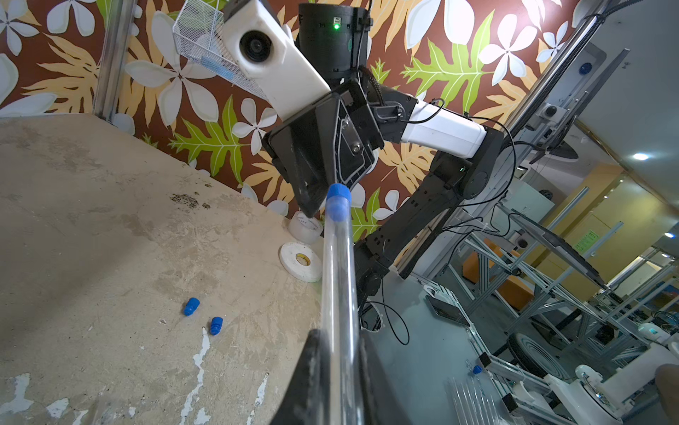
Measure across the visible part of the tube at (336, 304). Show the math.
Physical span ~ 1.4 cm
Edges: (321, 304), (357, 304)
Span in pixels = 357 - 321 = 36 px
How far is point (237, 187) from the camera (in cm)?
78.2
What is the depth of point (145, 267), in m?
0.375
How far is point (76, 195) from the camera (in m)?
0.409
